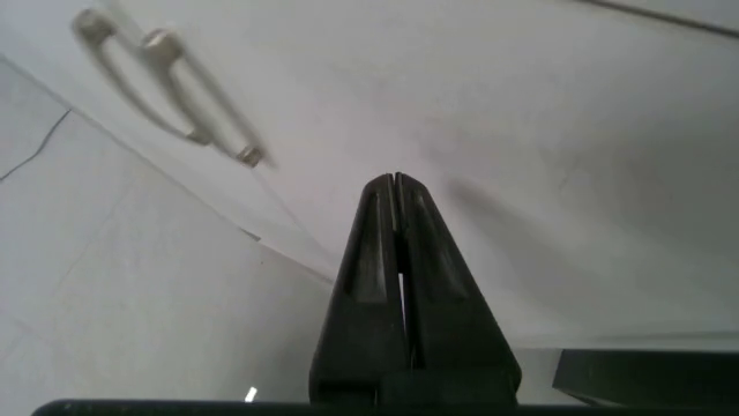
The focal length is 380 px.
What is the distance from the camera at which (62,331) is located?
97.1cm

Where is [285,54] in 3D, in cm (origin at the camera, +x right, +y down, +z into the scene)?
(-3.1, -5.6, 14.2)

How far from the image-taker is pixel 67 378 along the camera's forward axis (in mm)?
933

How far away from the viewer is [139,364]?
924 millimetres

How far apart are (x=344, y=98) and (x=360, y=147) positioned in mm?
34

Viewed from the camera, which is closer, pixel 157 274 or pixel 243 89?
pixel 243 89

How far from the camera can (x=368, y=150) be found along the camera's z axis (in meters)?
0.18

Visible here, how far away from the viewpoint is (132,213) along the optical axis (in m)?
1.05

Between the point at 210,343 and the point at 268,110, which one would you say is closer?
the point at 268,110

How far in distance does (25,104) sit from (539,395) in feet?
5.51

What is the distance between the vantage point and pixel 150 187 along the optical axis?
1067mm

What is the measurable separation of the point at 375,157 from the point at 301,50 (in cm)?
6.3

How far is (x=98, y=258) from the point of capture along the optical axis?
3.355ft

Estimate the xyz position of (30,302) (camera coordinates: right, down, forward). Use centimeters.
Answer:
(-89.3, 25.4, 100.6)

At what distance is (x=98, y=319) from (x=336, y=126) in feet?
3.59

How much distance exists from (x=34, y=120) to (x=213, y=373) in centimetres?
99.8

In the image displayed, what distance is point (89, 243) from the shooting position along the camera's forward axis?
1039 mm

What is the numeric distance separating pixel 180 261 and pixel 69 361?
13.93 inches

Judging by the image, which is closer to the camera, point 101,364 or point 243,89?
point 243,89

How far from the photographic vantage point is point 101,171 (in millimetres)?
1105

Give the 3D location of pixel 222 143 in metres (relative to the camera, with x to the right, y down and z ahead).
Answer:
(-0.106, -0.045, 0.276)
